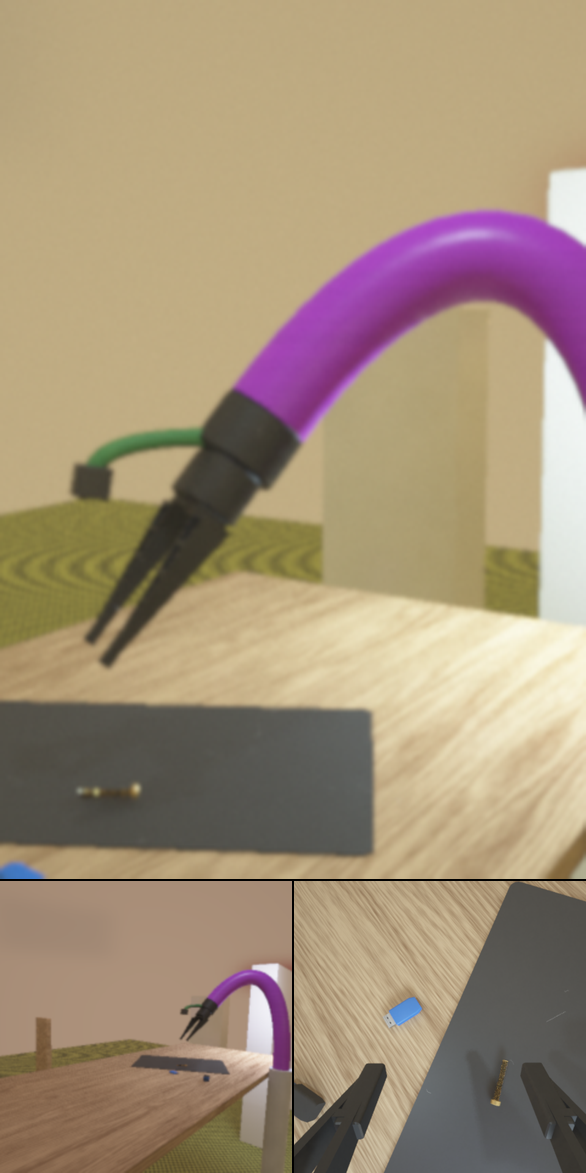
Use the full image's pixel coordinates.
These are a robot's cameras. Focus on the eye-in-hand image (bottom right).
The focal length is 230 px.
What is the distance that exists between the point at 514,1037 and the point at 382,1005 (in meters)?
0.143

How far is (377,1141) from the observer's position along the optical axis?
22.4 centimetres

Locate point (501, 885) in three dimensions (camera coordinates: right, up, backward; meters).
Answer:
(0.071, 0.163, -0.256)

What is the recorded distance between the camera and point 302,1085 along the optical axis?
239 mm

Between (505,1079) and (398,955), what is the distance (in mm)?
177

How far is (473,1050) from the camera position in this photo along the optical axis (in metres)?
0.225

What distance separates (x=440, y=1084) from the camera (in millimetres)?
224

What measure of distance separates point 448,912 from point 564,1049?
195 millimetres

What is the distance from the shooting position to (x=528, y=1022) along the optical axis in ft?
0.730

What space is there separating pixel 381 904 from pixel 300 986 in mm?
134

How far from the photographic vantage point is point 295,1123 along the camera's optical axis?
238 mm

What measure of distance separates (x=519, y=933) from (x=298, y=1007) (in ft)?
0.847

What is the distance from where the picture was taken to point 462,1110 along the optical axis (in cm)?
21.6

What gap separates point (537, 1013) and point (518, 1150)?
0.432ft

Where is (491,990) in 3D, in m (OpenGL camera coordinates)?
(0.054, 0.038, -0.234)

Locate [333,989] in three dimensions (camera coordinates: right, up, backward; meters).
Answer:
(-0.119, 0.042, -0.260)

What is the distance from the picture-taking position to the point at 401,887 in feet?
0.895

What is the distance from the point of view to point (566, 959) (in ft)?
0.750
